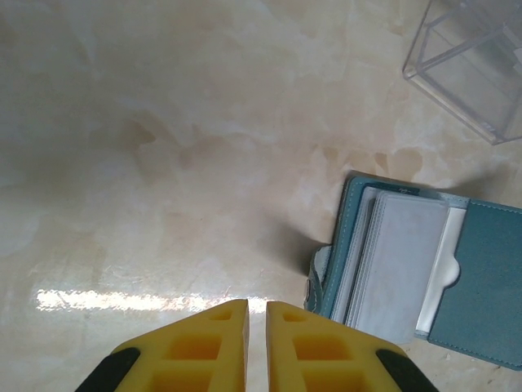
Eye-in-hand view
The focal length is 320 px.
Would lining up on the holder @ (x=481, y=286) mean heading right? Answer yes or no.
Yes
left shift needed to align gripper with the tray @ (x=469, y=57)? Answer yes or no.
No
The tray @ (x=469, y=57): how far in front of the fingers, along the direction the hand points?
Roughly 14.9 centimetres
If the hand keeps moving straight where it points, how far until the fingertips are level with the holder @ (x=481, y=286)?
Roughly 9.4 centimetres
